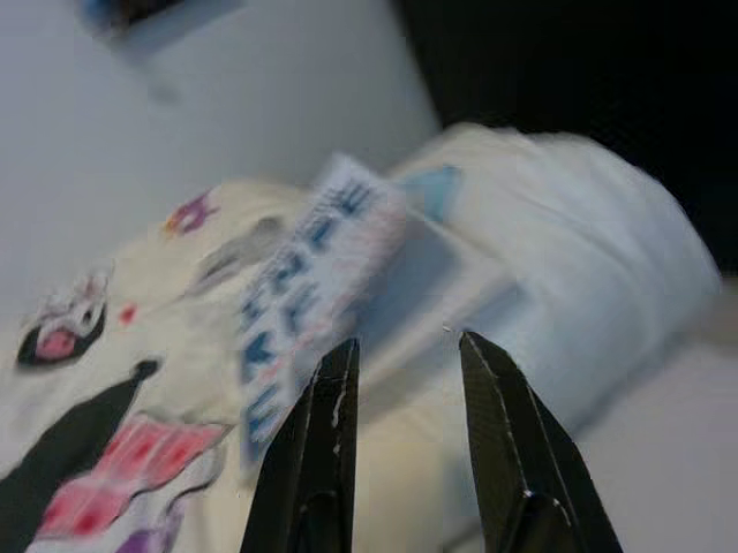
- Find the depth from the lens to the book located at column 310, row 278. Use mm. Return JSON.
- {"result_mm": 283}
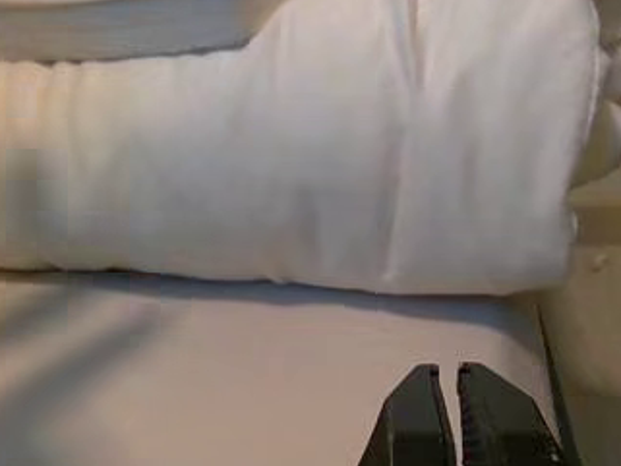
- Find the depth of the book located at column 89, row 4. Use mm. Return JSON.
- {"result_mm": 260}
